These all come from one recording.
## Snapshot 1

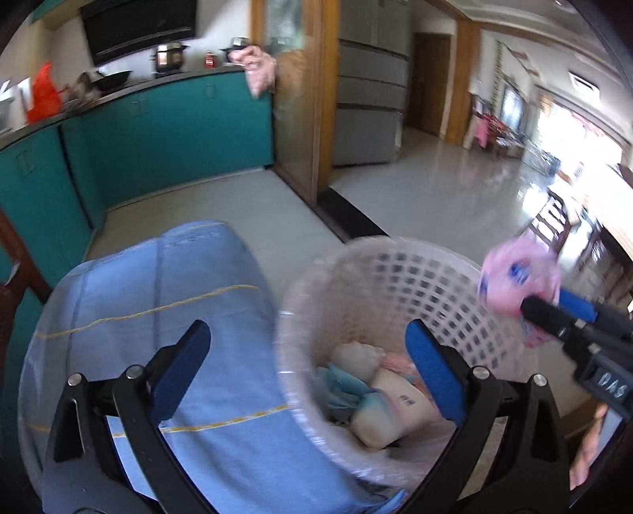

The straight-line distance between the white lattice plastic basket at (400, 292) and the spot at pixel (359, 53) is 1.66 m.
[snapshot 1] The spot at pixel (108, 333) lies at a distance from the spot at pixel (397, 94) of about 2.08 m.
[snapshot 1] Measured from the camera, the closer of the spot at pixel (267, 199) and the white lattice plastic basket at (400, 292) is the white lattice plastic basket at (400, 292).
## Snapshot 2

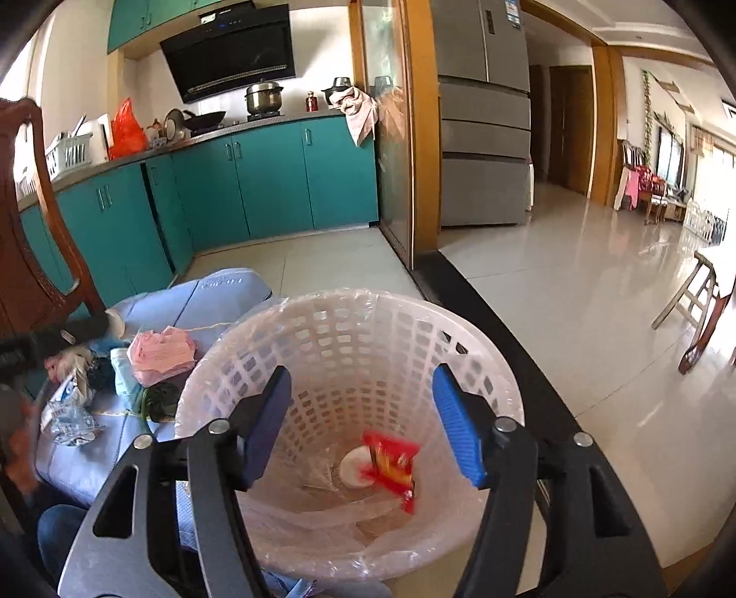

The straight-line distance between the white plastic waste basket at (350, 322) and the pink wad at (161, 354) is 0.22 m.
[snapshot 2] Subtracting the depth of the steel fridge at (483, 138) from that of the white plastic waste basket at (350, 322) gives -1.08 m.
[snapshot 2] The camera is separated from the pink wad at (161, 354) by 0.25 m.
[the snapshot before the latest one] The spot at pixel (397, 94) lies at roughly 1.49 m from the camera.
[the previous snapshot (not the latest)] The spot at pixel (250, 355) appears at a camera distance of 0.21 m.
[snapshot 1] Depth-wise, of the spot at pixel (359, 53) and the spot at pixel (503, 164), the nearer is the spot at pixel (359, 53).
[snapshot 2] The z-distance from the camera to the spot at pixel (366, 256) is 1.48 m.
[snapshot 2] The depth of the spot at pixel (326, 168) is 1.53 m.
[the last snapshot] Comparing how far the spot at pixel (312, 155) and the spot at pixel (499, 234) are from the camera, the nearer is the spot at pixel (312, 155).
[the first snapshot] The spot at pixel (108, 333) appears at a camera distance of 0.21 m.
